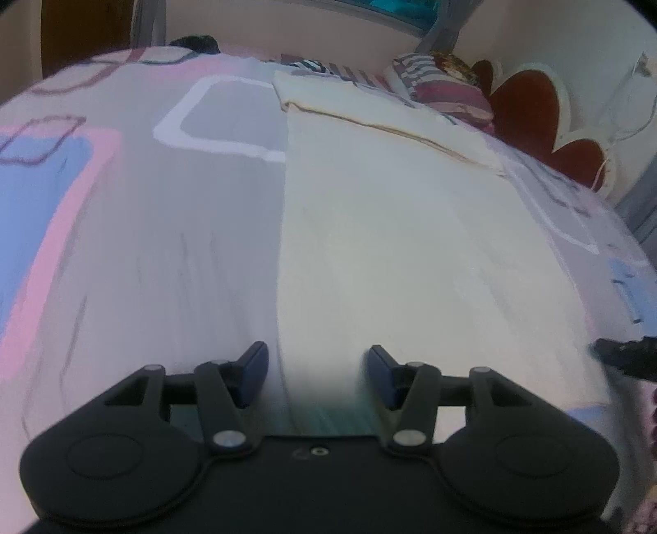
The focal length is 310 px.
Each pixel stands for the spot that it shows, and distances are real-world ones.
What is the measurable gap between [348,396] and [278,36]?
2.13 metres

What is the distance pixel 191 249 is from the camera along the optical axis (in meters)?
0.18

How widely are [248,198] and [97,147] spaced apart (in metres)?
0.17

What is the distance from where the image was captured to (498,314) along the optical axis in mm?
223

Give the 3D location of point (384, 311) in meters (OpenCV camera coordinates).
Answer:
(0.039, 0.021, 0.190)

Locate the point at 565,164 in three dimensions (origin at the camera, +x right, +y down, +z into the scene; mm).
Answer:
(1200, -564, 1071)

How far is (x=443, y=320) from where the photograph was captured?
0.20 metres

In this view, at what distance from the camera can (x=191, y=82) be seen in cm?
34.6

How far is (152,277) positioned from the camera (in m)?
0.16

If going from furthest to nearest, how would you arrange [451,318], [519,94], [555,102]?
[519,94]
[555,102]
[451,318]

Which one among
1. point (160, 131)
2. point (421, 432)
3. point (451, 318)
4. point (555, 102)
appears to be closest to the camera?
point (421, 432)

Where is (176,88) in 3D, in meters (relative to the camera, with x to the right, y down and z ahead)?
(-0.198, -0.257, 0.323)

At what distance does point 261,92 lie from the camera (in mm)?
372

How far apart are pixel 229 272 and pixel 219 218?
1.86 inches

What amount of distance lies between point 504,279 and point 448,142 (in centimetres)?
29.1

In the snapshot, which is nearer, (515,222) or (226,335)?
(226,335)

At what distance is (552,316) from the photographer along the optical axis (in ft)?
0.83

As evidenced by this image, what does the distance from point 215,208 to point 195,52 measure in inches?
21.11

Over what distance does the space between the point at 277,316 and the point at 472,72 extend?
196.0 cm

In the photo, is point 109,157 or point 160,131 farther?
point 160,131

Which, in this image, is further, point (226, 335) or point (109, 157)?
point (109, 157)

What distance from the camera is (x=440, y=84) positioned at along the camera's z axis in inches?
50.76

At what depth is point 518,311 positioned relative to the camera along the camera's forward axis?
0.24 m
